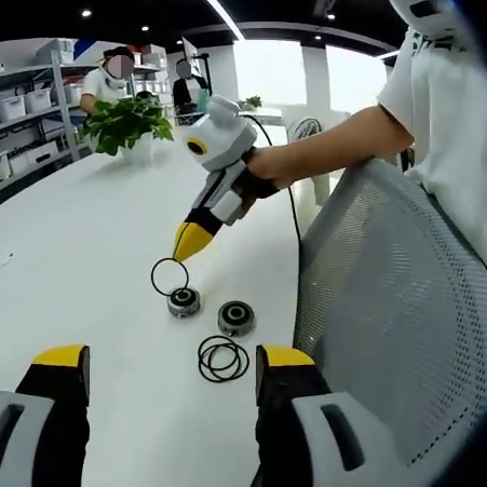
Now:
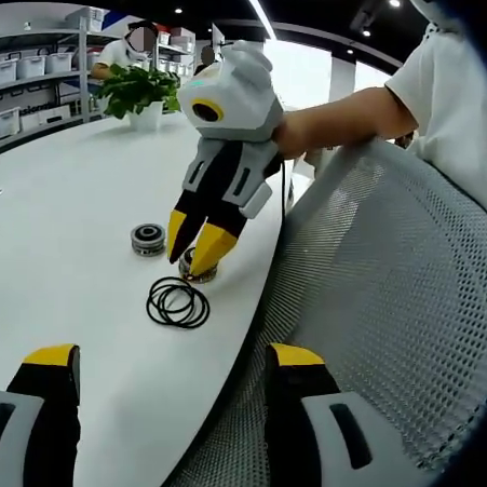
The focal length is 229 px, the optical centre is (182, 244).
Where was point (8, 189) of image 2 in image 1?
[18, 252]
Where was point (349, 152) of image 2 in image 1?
[351, 177]
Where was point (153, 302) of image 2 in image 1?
[204, 363]
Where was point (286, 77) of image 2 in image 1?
[262, 75]
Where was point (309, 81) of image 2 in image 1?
[283, 75]
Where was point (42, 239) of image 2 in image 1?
[74, 311]
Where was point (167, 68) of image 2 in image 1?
[145, 88]
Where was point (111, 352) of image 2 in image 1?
[178, 415]
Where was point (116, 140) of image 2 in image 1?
[112, 178]
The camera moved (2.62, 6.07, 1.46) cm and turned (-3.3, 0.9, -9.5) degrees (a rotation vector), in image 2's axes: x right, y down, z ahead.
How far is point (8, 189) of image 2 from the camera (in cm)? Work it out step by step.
Match in image 1: (18, 252)
Lens distortion: too large to triangulate
Depth ≈ 42.6 cm
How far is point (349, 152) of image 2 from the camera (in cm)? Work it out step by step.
Match in image 1: (351, 177)
Lens distortion: too large to triangulate
Depth ≈ 25.1 cm
